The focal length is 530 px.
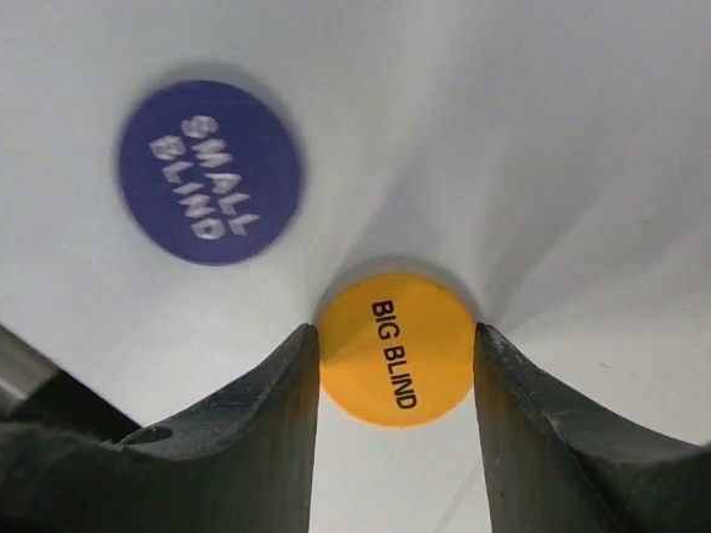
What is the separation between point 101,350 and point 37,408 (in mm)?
31

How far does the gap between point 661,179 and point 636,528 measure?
111 mm

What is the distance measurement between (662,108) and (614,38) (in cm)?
2.1

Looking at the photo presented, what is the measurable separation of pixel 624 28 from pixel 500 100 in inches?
1.30

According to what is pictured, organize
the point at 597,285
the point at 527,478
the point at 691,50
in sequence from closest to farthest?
the point at 527,478 < the point at 691,50 < the point at 597,285

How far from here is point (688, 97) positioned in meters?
0.12

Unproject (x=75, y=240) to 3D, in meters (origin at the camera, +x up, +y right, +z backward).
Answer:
(0.007, -0.076, -0.151)

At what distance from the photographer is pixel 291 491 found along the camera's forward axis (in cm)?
8.5

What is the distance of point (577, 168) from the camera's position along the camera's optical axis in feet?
0.43

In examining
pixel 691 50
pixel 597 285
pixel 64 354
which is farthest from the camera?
pixel 64 354

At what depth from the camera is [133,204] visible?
14.4 centimetres

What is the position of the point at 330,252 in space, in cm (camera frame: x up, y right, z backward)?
(0.4, -0.6, -14.5)

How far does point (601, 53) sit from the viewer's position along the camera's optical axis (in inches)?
4.84

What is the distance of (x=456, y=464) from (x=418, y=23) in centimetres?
12.7

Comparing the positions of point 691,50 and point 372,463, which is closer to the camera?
point 691,50

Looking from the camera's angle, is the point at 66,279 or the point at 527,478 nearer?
the point at 527,478

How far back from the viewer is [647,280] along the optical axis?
0.457 ft

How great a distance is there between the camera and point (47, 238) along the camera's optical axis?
5.96 inches

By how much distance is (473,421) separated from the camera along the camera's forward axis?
0.520 feet

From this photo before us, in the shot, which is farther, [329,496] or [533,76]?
[329,496]

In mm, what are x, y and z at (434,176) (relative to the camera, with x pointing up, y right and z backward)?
(23, 21, -136)

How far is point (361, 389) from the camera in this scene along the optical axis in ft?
0.49
